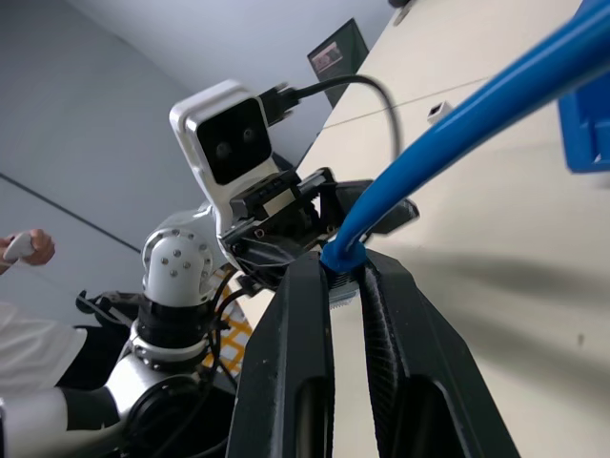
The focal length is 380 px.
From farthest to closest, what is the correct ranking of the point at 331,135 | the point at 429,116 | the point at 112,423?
the point at 331,135 > the point at 429,116 > the point at 112,423

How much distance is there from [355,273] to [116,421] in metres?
0.291

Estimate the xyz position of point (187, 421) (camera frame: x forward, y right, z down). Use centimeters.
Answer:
(30.4, -9.2, 15.7)

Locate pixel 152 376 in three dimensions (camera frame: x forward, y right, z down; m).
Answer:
(0.310, -0.122, 0.122)

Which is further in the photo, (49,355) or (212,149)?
(49,355)

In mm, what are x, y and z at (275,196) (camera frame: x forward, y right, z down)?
(199, -13, -17)

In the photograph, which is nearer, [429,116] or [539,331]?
[539,331]

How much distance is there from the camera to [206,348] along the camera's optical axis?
13.08 inches

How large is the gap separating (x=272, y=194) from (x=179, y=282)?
13.4 centimetres

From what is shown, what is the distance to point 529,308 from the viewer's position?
0.708ft

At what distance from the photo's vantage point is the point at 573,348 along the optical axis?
185mm

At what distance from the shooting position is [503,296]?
23.4 cm

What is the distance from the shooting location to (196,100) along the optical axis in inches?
7.53

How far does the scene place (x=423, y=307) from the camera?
7.1cm

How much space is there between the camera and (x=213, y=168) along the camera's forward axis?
0.196 m

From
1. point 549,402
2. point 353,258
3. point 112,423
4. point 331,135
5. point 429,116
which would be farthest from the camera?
point 331,135

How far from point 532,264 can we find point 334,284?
19.1cm

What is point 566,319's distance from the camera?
0.643 feet

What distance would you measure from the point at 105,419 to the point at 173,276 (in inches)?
4.84

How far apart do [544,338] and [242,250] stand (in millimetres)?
169

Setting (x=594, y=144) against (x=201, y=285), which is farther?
(x=201, y=285)

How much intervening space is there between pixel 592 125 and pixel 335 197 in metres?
0.142

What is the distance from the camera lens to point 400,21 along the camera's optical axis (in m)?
0.783
